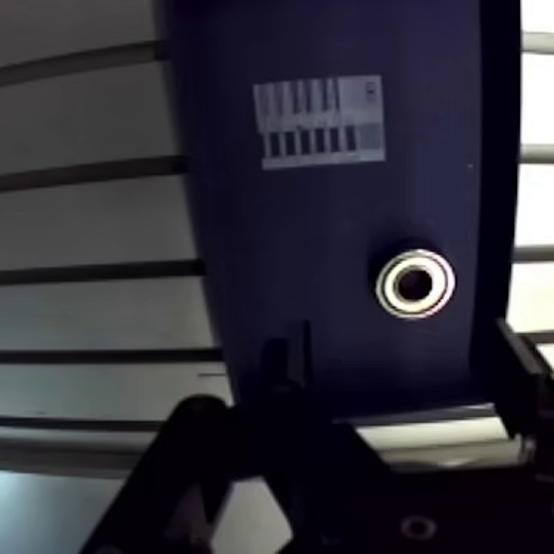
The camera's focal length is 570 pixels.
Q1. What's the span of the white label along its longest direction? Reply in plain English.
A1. The maximum extent of the white label is roughly 5.1 centimetres.

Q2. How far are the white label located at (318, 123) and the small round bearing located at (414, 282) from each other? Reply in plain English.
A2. From the white label to the small round bearing it is 8.4 centimetres.

